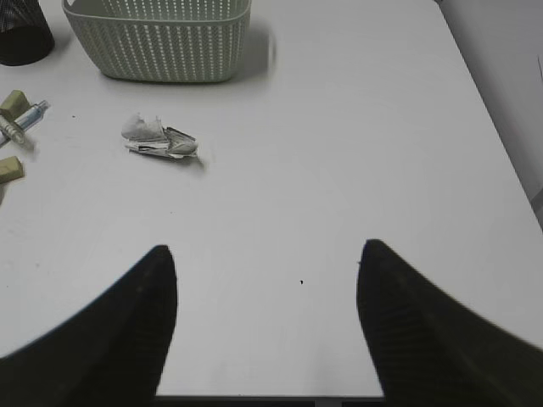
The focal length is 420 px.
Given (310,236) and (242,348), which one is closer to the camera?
(242,348)

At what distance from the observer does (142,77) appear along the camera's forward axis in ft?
1.65

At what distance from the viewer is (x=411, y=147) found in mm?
460

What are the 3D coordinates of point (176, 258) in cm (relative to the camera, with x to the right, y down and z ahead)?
(-8.6, 6.3, 37.1)

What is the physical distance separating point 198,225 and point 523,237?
306 millimetres

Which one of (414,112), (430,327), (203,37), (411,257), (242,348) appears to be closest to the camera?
(430,327)

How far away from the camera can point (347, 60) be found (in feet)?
1.81

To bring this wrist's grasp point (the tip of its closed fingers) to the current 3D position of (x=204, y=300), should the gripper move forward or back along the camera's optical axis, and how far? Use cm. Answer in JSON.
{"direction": "forward", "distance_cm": 22.7}

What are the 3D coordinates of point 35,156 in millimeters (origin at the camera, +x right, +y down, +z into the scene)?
(-248, -33, 438)

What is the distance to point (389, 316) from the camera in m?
0.10

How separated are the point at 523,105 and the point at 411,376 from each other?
1.607 ft

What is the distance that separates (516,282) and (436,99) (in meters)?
0.24

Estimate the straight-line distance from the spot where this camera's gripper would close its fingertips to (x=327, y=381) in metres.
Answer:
0.23

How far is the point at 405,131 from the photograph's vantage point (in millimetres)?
474

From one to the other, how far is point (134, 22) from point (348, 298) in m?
0.35

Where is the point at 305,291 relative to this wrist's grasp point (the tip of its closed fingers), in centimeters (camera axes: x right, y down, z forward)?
(2.9, 6.3, 23.4)

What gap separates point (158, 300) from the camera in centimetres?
10.1

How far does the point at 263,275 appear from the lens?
36.3cm

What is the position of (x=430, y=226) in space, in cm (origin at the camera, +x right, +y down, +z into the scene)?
(15.0, 3.7, 39.8)

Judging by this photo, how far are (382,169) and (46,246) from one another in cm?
33.2

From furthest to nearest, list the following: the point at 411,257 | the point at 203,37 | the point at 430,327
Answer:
1. the point at 203,37
2. the point at 411,257
3. the point at 430,327

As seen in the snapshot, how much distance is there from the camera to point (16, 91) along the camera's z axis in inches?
18.36

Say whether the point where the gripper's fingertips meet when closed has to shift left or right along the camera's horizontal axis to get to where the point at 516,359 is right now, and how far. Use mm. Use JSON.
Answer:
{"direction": "right", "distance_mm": 39}

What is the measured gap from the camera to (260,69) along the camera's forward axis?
53.8cm

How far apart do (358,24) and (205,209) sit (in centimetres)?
37.8

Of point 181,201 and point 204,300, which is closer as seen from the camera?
point 204,300

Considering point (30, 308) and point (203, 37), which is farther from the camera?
point (203, 37)
